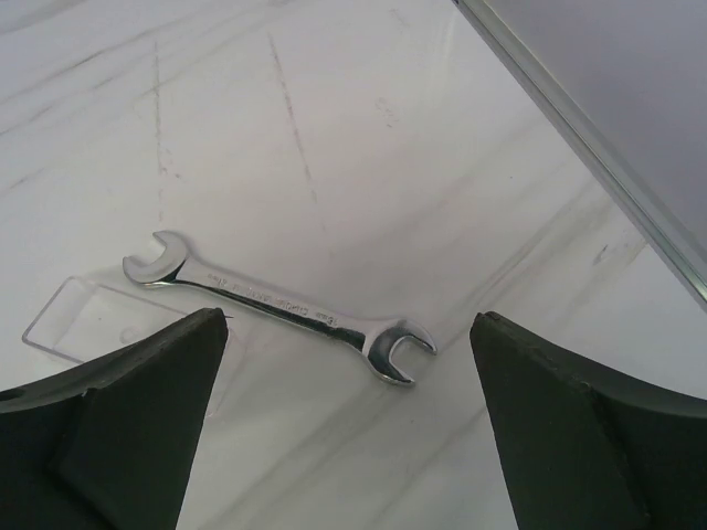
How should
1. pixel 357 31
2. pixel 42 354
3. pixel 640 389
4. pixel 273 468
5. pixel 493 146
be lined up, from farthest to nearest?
pixel 357 31
pixel 493 146
pixel 42 354
pixel 273 468
pixel 640 389

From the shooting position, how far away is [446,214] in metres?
0.255

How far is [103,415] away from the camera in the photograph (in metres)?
0.078

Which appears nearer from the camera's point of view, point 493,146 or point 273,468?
point 273,468

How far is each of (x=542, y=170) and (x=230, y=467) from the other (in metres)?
0.244

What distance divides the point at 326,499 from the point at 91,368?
123 mm

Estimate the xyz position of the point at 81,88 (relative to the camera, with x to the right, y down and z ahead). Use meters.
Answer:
(-0.201, -0.131, 0.313)

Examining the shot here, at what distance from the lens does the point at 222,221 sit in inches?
9.96

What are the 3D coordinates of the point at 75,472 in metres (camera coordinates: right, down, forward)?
(-0.046, 0.033, 0.070)

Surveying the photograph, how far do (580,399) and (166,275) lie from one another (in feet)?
0.687

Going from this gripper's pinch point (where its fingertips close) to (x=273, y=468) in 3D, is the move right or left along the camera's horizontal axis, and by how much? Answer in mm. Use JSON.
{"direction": "left", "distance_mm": 30}

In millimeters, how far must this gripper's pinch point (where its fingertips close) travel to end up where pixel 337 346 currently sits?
67

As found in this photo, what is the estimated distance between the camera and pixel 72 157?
279mm

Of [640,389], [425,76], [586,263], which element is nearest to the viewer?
[640,389]

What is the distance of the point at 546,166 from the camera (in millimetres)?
276

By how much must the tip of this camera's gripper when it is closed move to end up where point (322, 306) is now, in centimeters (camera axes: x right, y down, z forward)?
(-1.2, 0.2, 7.6)

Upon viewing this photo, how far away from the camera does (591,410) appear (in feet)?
0.253

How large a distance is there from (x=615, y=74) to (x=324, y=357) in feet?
0.882

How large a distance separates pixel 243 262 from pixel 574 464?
0.192 meters

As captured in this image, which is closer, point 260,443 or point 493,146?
point 260,443

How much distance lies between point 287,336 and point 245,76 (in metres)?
0.210

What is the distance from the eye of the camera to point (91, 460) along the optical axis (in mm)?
74

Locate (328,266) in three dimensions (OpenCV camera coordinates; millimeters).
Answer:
(-15, -1, 237)

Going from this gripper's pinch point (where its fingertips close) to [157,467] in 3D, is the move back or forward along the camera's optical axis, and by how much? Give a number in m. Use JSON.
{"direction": "back", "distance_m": 0.050}

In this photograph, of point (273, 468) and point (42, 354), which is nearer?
point (273, 468)

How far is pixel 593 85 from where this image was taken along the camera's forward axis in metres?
0.304

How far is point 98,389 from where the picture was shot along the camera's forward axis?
7.8 centimetres
